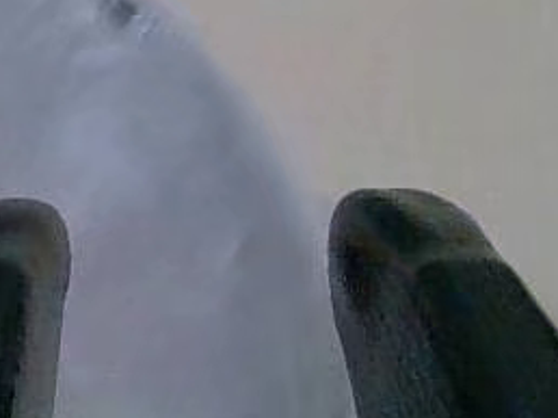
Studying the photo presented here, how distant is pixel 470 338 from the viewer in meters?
0.073

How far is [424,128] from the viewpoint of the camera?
0.655 m

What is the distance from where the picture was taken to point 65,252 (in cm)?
10.0

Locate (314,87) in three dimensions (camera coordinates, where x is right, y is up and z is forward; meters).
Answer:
(0.025, 0.090, 0.668)

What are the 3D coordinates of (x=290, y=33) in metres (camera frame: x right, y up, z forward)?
(0.008, 0.137, 0.697)

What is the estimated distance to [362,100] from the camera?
66.4cm

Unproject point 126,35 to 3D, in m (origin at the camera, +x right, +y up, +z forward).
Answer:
(-0.038, 0.043, 0.215)

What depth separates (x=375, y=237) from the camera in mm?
95

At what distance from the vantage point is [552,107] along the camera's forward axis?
67.2cm

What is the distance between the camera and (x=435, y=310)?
0.253 feet

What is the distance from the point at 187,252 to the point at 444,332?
13.0 centimetres

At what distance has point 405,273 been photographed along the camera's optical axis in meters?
0.084

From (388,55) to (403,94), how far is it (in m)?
0.038

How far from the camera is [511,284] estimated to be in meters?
0.082
